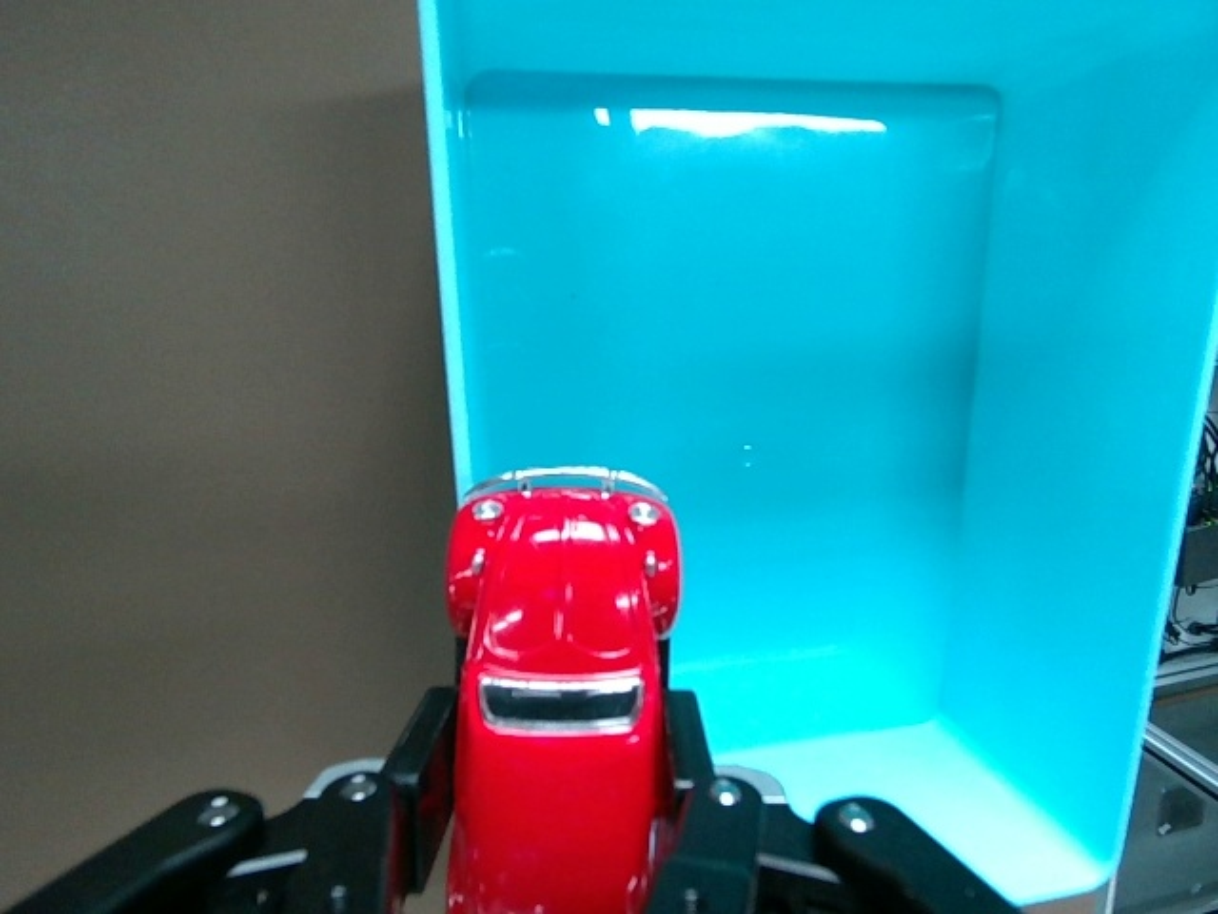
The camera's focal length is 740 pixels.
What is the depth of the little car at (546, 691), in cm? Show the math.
Physical span: about 3.5 cm
Edge pixels: (459, 691), (661, 691)
Span in pixels = 661 - 459 = 202 px
Depth = focal length * physical span / span in pixels = 740 * 3.5 / 202 = 12.8 cm
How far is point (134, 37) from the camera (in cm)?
23.2
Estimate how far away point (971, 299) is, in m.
0.32
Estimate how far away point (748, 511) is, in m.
0.33
